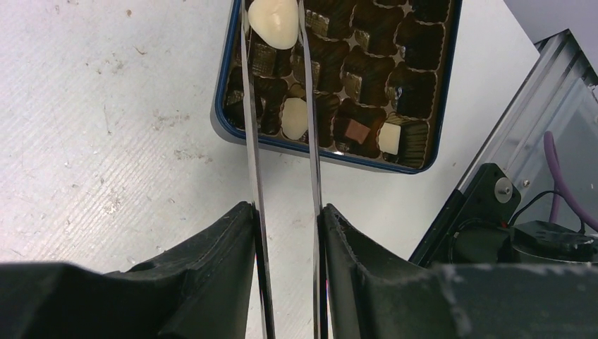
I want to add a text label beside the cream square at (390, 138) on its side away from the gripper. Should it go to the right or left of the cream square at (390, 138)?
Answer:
right
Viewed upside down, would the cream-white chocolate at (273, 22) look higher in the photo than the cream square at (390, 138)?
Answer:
no
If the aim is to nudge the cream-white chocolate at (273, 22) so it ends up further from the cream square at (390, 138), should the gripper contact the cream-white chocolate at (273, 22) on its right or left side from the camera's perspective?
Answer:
right
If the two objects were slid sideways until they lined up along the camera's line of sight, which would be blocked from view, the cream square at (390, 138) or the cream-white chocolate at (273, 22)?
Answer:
the cream square
